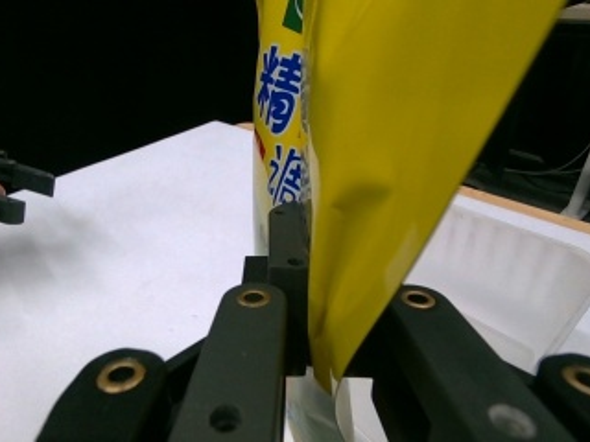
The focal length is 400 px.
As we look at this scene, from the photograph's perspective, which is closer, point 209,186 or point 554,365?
point 554,365

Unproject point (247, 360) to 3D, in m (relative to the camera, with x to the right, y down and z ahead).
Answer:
(-0.007, 0.021, 0.060)

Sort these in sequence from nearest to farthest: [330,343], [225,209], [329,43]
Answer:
[329,43] → [330,343] → [225,209]

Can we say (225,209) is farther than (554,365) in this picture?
Yes

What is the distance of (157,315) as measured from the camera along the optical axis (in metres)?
0.345

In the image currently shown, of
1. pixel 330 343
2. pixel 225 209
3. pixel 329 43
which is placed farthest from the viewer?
pixel 225 209

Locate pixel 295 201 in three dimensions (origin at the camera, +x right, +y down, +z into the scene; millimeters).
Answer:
(0, -6, 127)

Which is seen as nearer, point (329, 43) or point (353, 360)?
point (329, 43)

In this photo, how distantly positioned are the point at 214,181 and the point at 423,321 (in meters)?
0.502

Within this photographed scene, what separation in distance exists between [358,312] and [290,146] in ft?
0.223

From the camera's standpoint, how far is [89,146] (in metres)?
1.060

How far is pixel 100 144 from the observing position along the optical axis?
1075 millimetres

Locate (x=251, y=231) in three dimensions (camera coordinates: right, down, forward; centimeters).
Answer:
(-4.9, 1.1, 44.7)

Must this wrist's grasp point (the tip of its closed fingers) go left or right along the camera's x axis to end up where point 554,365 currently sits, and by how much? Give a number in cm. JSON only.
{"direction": "right", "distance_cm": 3.5}

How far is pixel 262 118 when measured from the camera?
13.3cm

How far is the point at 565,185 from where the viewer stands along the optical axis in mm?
1888

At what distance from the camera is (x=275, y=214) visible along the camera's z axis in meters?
0.117

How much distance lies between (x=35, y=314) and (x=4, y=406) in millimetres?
93

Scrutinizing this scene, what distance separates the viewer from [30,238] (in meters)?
0.457

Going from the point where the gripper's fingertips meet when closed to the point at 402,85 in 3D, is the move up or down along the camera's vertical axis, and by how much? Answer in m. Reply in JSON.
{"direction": "up", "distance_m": 0.023}

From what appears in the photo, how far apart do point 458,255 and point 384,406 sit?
25.3 centimetres

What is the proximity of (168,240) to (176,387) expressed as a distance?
1.287 feet

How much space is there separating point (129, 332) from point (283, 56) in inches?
11.49

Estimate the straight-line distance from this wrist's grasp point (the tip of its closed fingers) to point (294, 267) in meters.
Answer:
0.026

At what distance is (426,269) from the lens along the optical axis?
332 mm

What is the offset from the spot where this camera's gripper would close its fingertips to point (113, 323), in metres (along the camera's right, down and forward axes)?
(-0.162, 0.082, 0.228)

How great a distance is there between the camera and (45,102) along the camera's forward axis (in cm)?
96.6
